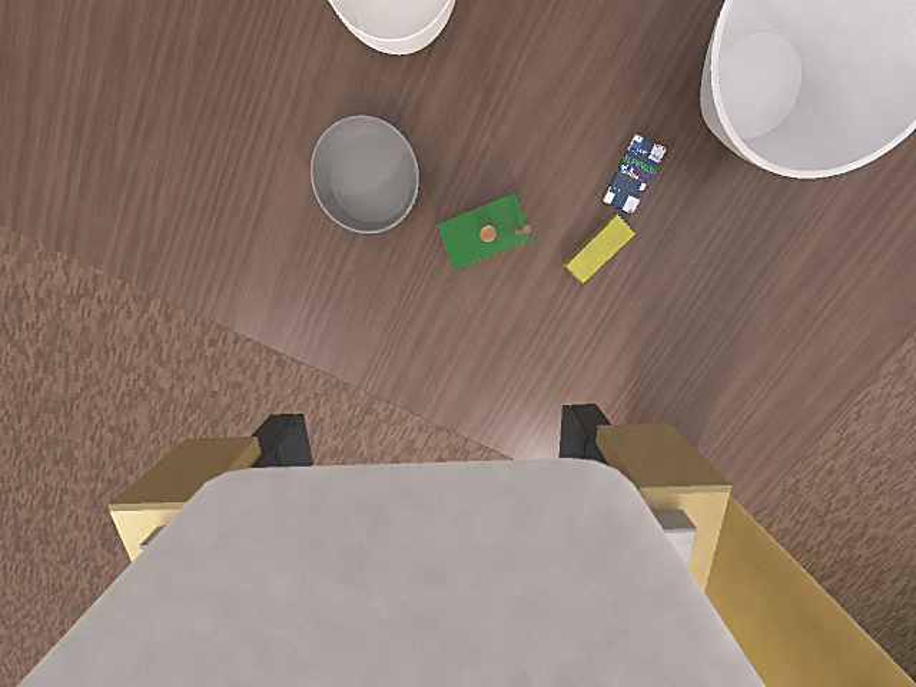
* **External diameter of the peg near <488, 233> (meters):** 0.014 metres
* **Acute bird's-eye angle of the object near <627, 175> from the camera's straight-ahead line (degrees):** 18°
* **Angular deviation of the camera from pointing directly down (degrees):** 16°
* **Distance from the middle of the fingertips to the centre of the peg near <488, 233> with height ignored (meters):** 0.075 metres
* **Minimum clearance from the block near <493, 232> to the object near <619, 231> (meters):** 0.044 metres
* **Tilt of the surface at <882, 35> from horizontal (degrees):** 63°
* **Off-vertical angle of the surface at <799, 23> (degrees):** 29°
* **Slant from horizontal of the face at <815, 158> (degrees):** 65°
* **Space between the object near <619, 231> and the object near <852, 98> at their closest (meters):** 0.090 metres
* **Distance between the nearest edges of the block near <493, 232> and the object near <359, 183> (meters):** 0.028 metres
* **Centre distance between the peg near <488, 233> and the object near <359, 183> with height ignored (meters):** 0.123 metres
